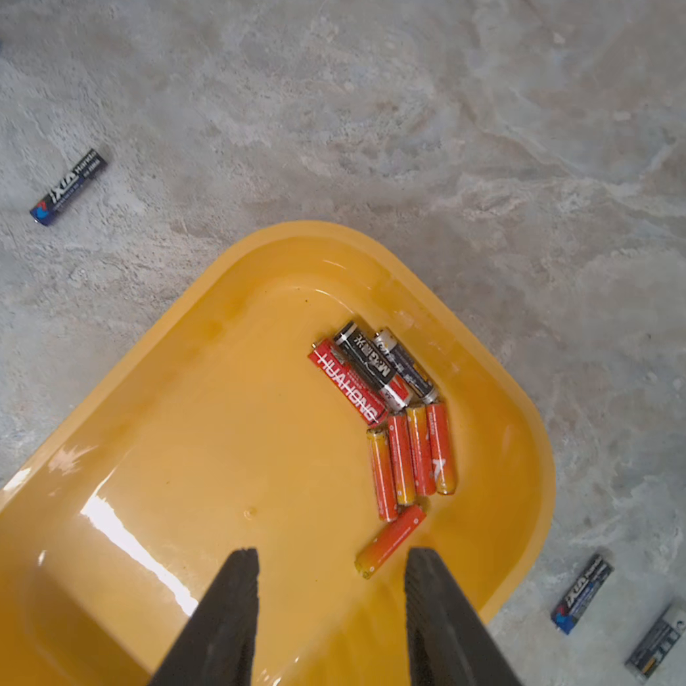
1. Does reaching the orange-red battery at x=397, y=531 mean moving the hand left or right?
Right
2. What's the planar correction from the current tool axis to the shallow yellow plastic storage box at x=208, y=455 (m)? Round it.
Left: 0.07 m, down: 0.08 m
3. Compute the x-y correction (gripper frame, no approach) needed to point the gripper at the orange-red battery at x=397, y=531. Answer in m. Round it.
Right: 0.03 m, down: 0.11 m
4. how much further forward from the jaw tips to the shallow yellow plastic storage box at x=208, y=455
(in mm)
~112 mm
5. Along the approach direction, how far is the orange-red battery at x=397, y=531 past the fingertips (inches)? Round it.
~4 in
